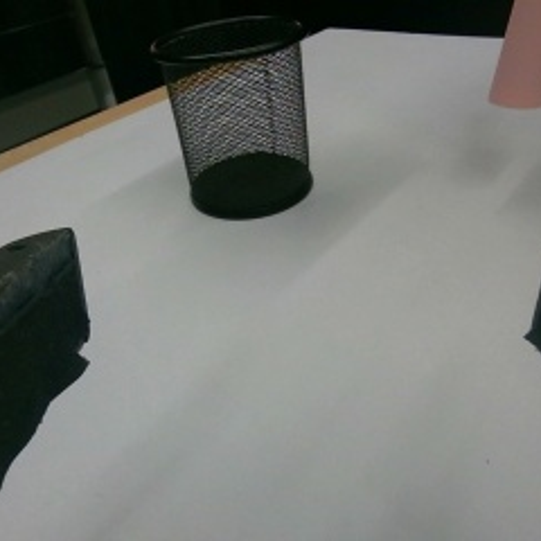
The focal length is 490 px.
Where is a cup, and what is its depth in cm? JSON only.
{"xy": [231, 61], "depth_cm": 24.6}
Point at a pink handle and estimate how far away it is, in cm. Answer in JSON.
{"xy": [533, 39], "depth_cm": 23.6}
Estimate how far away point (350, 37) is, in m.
0.638
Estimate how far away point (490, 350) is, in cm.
20.2
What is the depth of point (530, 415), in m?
0.176
